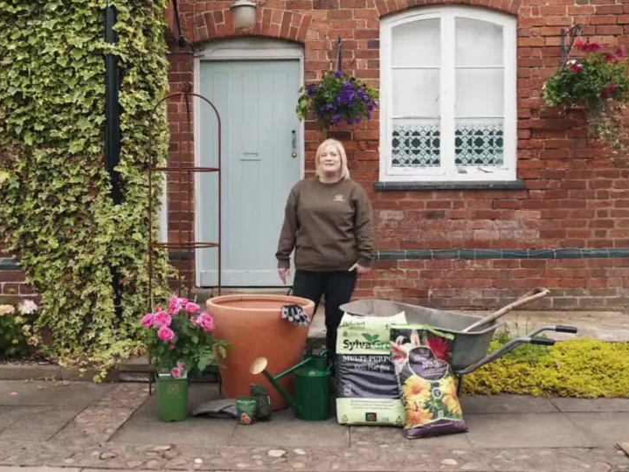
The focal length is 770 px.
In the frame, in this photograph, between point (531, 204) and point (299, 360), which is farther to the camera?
point (531, 204)

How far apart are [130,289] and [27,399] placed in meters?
1.20

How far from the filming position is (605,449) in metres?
4.44

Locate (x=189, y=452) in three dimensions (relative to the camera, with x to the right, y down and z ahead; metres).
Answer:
(-0.71, 1.23, 4.41)

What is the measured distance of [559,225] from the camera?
7.71 metres

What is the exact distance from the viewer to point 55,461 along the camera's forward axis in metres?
4.25

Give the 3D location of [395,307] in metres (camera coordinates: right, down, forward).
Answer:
(0.55, 0.49, 5.29)

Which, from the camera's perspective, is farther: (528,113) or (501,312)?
(528,113)

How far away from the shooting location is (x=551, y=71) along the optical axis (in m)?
7.62

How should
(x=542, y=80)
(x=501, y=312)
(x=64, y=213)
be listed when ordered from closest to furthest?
(x=501, y=312)
(x=64, y=213)
(x=542, y=80)

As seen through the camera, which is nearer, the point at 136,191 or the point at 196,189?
the point at 136,191

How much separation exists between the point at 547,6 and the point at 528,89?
0.83 m

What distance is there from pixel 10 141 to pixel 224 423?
9.94ft

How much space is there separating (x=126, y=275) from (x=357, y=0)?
3.59 meters

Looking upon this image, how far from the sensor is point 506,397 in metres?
5.52

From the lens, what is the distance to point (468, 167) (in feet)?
25.6

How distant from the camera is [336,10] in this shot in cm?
767

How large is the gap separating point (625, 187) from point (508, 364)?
2841 millimetres

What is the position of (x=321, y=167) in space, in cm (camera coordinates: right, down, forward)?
(5, -48, 542)

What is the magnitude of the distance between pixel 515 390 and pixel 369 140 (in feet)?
10.2

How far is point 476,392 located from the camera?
5.58 metres

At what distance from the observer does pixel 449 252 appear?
25.3ft

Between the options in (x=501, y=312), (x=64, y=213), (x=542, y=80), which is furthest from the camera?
(x=542, y=80)
